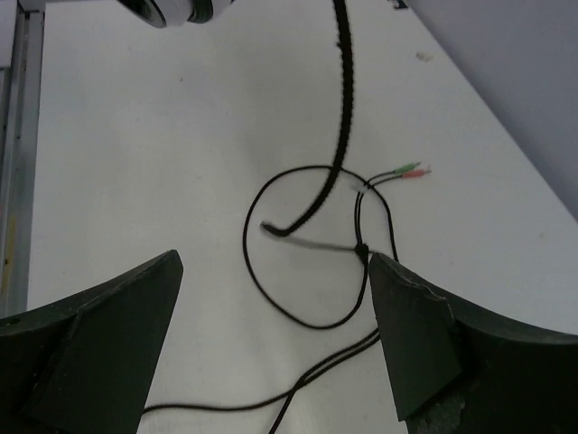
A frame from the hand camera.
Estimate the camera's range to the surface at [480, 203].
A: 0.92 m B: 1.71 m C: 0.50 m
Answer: C
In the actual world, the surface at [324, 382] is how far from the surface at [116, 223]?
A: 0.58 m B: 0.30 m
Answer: B
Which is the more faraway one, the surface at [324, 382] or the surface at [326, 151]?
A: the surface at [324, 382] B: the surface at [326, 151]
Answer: B
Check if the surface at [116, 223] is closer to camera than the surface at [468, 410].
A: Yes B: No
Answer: B
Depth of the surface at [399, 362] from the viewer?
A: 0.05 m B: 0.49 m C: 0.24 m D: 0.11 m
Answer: D
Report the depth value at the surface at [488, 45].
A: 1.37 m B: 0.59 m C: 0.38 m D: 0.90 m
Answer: B
